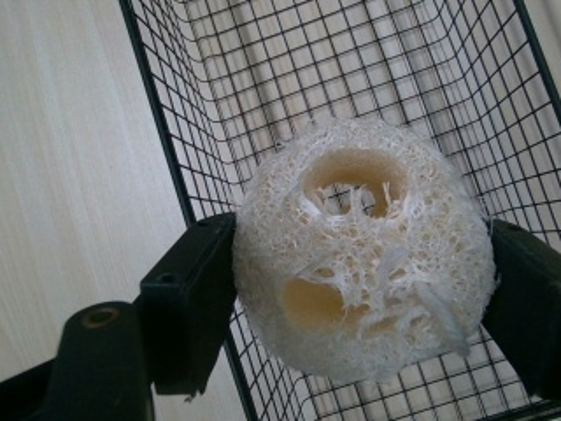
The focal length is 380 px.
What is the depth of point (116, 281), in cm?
23.1
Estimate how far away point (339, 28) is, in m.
0.23
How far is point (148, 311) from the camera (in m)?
0.07
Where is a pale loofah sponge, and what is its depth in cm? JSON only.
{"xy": [365, 285], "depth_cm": 7.8}
